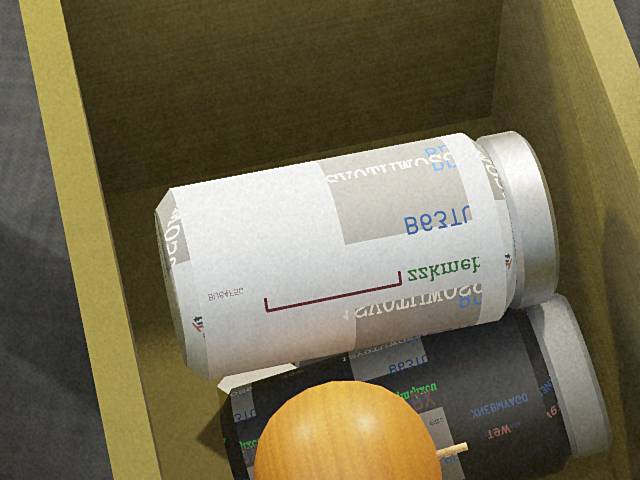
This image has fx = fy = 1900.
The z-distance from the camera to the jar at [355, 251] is 62 centimetres.
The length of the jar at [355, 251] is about 13 centimetres.
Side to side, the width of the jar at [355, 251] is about 6 centimetres.
